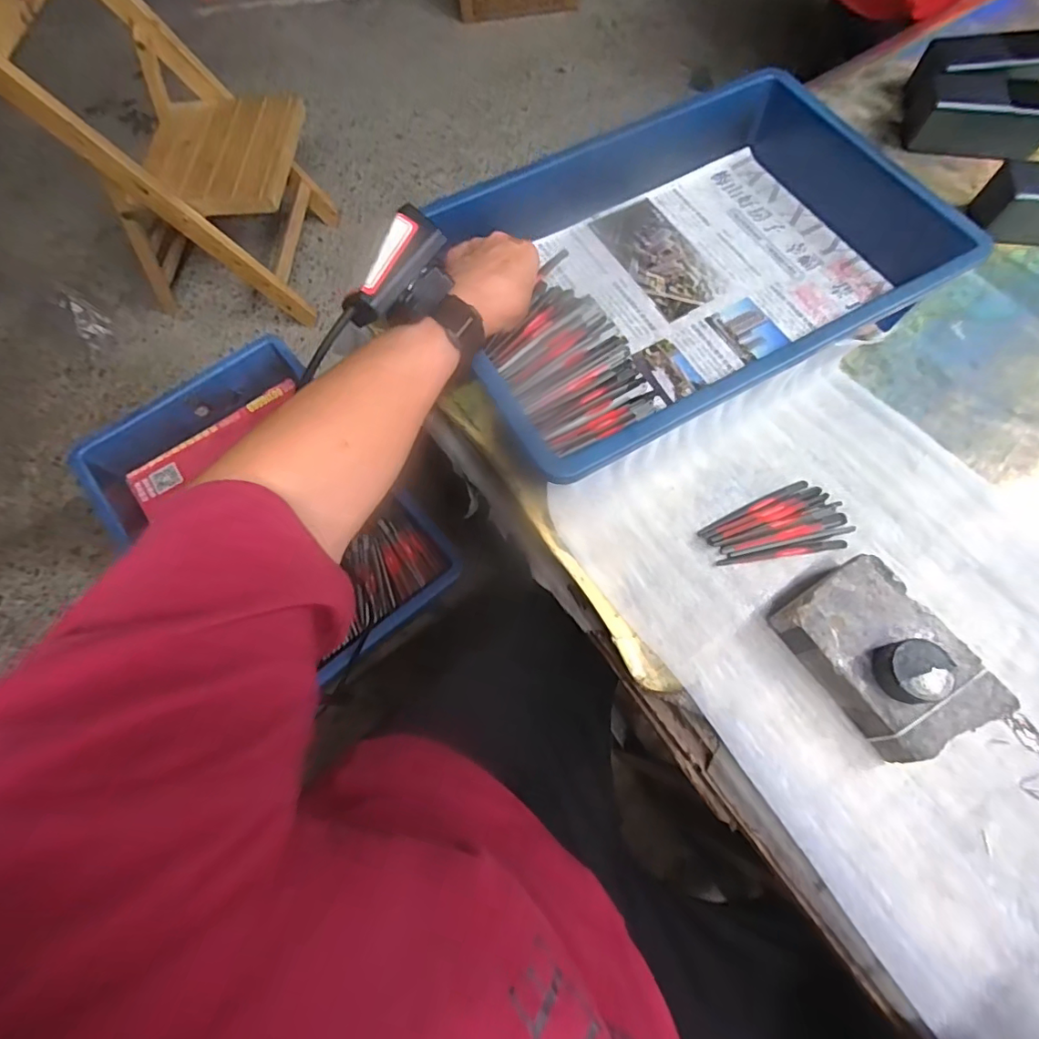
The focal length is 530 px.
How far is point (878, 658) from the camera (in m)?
0.33
